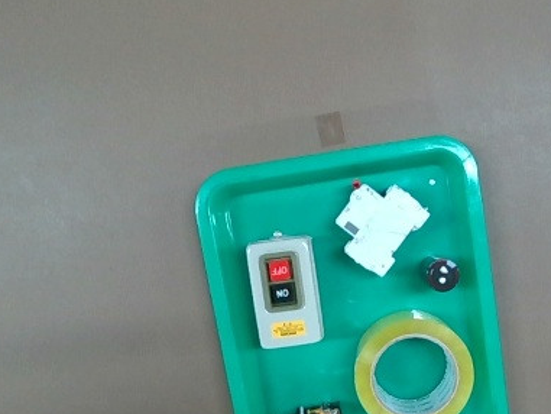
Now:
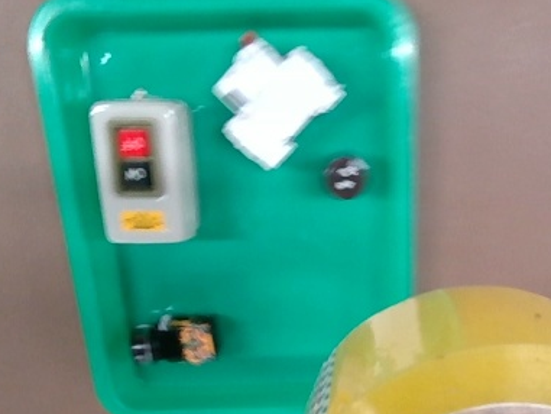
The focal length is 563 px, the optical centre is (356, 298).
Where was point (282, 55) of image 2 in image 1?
[382, 193]
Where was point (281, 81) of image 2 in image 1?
[383, 210]
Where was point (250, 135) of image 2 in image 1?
[363, 253]
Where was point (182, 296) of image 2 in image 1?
[312, 389]
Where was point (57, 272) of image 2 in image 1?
[209, 383]
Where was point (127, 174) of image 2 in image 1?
[276, 294]
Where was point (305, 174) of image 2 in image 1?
[407, 277]
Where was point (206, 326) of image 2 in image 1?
[336, 411]
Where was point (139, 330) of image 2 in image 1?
out of view
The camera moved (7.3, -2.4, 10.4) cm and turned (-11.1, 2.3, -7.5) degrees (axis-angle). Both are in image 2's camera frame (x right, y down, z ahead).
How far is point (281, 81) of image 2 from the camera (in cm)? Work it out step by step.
Match in image 1: (383, 210)
Lens distortion: small
With the camera's turn undone = (383, 210) rotated by (11.1, -2.3, 7.5) degrees = (380, 97)
Parallax in x = 380 - 281 = 99 px
Pixels from centre = 380 - 356 = 24 px
Depth = (focal length * move right - pixels from centre * move ahead) / parallax = (563 * 7.3 - 24 * 10.4) / 99 = (4109.9 - 249.6) / 99 = 3860.3 / 99 = 39.0 cm
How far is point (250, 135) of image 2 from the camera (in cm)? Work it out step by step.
Match in image 1: (363, 253)
Lens distortion: small
With the camera's turn undone = (363, 253) rotated by (11.1, -2.3, 7.5) degrees = (354, 140)
Parallax in x = 354 - 250 = 104 px
Pixels from centre = 354 - 356 = -2 px
Depth = (focal length * move right - pixels from centre * move ahead) / parallax = (563 * 7.3 - (-2) * 10.4) / 104 = (4109.9 - (-20.8)) / 104 = 4130.7 / 104 = 39.7 cm
